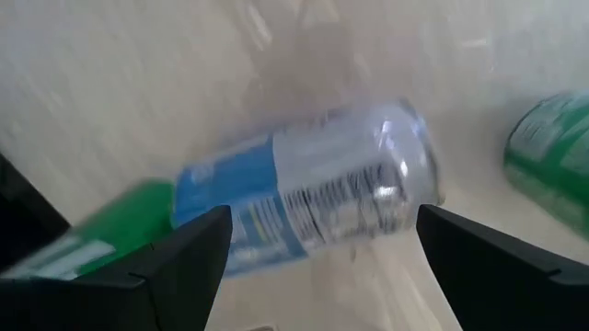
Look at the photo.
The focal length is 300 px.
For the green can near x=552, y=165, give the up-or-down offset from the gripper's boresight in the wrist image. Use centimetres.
Nudge it 1.1 centimetres up.
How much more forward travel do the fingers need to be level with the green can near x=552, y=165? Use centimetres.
2.3 centimetres.
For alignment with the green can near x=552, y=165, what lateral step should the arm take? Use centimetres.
Just about 9.8 centimetres to the right.
